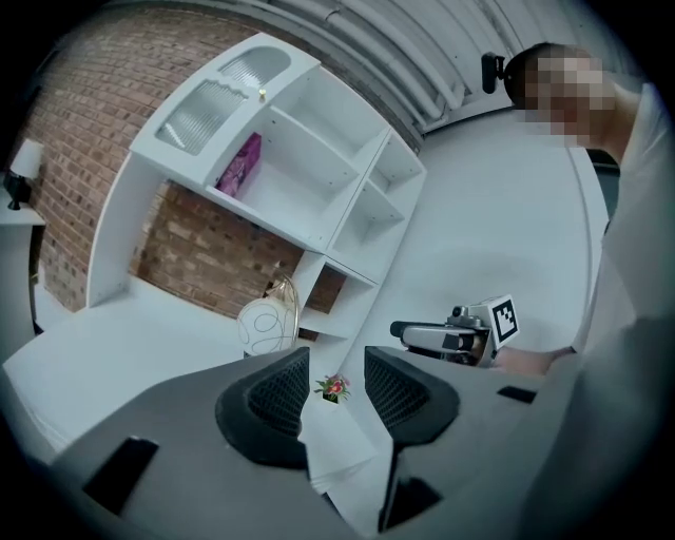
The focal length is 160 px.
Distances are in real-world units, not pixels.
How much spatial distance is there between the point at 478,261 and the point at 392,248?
1.308ft

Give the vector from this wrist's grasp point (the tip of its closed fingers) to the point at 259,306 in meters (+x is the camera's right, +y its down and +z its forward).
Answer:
(-0.170, 0.021, 0.196)

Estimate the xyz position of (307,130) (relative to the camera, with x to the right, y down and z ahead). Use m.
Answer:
(-0.102, -0.461, 0.420)

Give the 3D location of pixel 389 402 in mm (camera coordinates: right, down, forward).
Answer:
(31, 81, 79)

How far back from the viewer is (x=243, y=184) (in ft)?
1.840

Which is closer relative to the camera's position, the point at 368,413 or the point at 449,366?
the point at 449,366

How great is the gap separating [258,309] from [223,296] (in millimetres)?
535

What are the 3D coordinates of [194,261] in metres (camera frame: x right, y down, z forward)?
(-0.647, -0.042, 0.574)

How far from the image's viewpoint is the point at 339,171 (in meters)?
0.576

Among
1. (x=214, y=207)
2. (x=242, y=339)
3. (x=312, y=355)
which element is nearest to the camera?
(x=242, y=339)

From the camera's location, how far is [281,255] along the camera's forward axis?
76.9 cm

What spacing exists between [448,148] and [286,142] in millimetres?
1209

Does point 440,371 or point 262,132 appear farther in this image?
point 262,132

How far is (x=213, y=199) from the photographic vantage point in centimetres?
47.5

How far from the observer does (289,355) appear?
98mm

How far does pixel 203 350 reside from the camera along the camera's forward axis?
1.475ft

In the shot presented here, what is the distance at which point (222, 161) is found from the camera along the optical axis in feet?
1.123

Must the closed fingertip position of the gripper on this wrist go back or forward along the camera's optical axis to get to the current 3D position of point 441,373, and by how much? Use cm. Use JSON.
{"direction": "back", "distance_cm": 4.9}

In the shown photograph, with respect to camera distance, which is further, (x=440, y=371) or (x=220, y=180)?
(x=220, y=180)

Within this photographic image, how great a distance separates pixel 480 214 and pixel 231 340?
1.334m

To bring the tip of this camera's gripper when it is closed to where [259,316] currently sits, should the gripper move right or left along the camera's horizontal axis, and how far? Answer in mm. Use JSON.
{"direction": "left", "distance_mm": 163}

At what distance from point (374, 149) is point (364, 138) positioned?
19.4 centimetres

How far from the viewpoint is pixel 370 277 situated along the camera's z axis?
65.1 centimetres

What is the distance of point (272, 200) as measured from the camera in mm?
634

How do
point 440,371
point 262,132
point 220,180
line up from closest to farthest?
point 440,371 → point 220,180 → point 262,132

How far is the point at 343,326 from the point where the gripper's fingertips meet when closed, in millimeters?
656

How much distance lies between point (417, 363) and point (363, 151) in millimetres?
864
